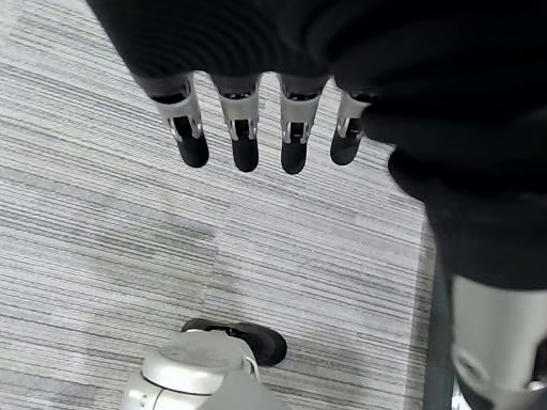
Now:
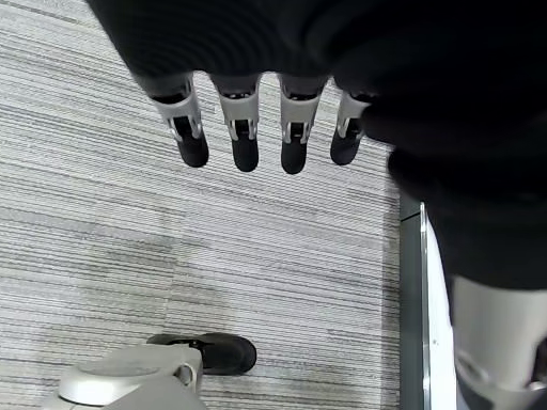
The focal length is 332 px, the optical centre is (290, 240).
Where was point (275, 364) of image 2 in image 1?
[303, 360]
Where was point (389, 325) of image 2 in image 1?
[418, 335]
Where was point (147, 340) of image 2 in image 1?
[186, 322]
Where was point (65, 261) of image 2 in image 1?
[116, 239]
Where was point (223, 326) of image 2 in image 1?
[257, 317]
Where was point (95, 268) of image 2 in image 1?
[143, 249]
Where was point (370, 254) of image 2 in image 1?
[405, 262]
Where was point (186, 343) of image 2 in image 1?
[223, 330]
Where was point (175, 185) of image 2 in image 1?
[221, 176]
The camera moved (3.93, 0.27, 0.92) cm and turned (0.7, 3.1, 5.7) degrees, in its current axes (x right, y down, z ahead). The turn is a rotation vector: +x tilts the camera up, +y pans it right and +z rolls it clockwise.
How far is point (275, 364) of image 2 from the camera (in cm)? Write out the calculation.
Same point in image 1: (303, 360)
Lens distortion: small
Corrected for the turn = (303, 360) rotated by (-0.7, -3.1, -5.7) degrees = (297, 363)
Shift in x = 297 - 275 = 22 px
Pixels from centre = 297 - 290 = 7 px
Depth = (focal length · move right - pixels from centre · move ahead) / shift = (332 · 3.93 - 7 · 0.92) / 22 = (1304.76 - 6.44) / 22 = 1298.32 / 22 = 59.0 cm
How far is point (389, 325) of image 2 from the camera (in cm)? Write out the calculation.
Same point in image 1: (418, 335)
Lens distortion: small
Corrected for the turn = (418, 335) rotated by (-0.7, -3.1, -5.7) degrees = (407, 325)
Shift in x = 407 - 389 = 18 px
Pixels from centre = 407 - 290 = 117 px
Depth = (focal length · move right - pixels from centre · move ahead) / shift = (332 · 3.93 - 117 · 0.92) / 18 = (1304.76 - 107.64) / 18 = 1197.12 / 18 = 66.5 cm
